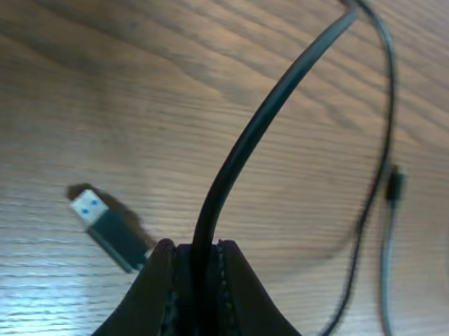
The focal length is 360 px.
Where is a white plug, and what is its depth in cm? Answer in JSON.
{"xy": [88, 204], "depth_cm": 16.1}
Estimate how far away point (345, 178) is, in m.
0.244
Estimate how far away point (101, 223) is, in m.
0.163
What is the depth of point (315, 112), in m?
0.228
